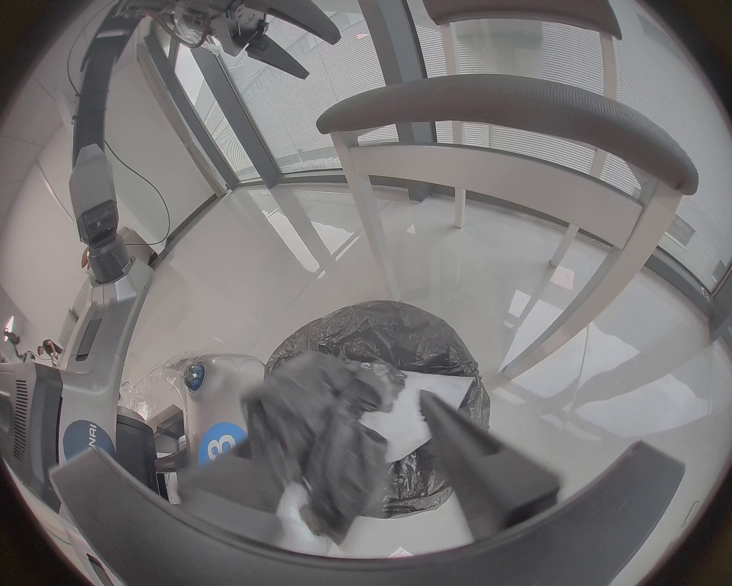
delta depth the spot at column 532, row 252 vs the spot at column 518, row 327? Round it. Use a full sentence.
The spot at column 532, row 252 is farther from the camera than the spot at column 518, row 327 by 10cm.

delta depth the spot at column 346, row 271 vs the spot at column 220, row 371? Round it. Use a full sentence.
The spot at column 346, row 271 is farther from the camera than the spot at column 220, row 371 by 38cm.

delta depth the spot at column 240, row 286 vs the spot at column 231, row 337? Round it. Use a full sentence.
The spot at column 240, row 286 is farther from the camera than the spot at column 231, row 337 by 16cm.

how far between the spot at column 240, row 286 and the spot at column 346, row 271
Round it. Use a full sentence.
The Euclidean distance from the spot at column 240, row 286 to the spot at column 346, row 271 measures 50cm.

how far between the spot at column 518, row 327 and the spot at column 532, row 252
Round it. Use a full sentence.
Between the spot at column 518, row 327 and the spot at column 532, row 252, the distance is 26cm.

